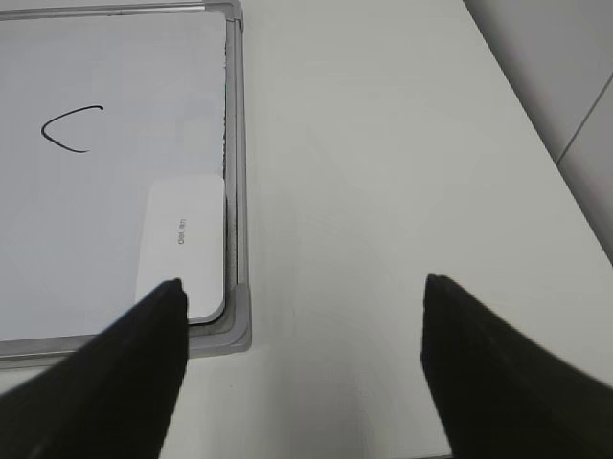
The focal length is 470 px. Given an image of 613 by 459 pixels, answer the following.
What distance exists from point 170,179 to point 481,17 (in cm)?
44.6

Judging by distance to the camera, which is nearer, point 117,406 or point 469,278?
point 117,406

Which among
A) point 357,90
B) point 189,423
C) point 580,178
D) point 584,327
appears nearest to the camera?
point 189,423

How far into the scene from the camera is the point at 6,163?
42.6cm

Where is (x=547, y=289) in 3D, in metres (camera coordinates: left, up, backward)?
(-0.184, -0.060, -0.366)

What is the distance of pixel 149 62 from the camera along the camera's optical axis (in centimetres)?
52.0

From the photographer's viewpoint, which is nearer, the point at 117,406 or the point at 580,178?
the point at 117,406

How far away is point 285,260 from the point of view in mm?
378

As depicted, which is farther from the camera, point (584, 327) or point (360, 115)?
point (360, 115)

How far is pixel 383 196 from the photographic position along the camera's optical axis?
1.373ft

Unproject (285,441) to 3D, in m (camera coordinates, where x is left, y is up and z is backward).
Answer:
(0.014, -0.145, -0.299)

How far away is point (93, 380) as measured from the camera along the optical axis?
0.07 meters

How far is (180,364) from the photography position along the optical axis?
0.11 m

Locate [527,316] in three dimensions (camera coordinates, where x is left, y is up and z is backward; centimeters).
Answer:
(-16.2, -7.8, -35.2)

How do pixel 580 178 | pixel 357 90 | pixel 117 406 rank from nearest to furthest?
pixel 117 406
pixel 580 178
pixel 357 90

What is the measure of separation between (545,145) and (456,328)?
44.3 centimetres

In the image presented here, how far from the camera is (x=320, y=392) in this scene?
317mm

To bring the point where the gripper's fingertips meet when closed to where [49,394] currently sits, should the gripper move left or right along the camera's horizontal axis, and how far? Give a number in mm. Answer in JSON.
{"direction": "left", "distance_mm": 37}

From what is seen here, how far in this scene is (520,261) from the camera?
380mm

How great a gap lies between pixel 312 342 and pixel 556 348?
173 millimetres

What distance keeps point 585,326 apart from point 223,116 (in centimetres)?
36.1

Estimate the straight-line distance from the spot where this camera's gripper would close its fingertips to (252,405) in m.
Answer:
0.22

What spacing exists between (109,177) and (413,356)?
0.972 feet

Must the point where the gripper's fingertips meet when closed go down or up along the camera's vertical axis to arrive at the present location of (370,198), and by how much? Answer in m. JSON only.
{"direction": "up", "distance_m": 0.038}

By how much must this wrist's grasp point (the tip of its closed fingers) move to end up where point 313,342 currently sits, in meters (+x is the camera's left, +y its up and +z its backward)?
(-0.005, -0.068, -0.216)

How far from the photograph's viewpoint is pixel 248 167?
17.17 inches

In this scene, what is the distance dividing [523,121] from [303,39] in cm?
26.3
